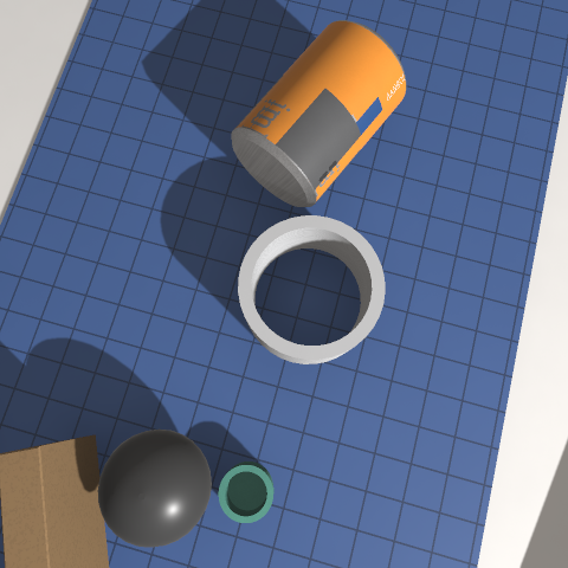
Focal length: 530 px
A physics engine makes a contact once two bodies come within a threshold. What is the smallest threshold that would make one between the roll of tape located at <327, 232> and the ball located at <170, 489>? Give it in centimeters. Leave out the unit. 7
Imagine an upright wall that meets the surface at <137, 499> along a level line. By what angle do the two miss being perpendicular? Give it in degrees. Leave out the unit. 7
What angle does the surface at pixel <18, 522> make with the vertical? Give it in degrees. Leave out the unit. 90
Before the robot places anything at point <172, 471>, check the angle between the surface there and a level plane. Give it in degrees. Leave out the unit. 36
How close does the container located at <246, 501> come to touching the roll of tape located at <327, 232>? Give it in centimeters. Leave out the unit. 7
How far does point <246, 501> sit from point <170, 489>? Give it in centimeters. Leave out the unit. 7
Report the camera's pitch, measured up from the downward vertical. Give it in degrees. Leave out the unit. 12
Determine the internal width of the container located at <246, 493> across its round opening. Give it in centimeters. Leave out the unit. 3
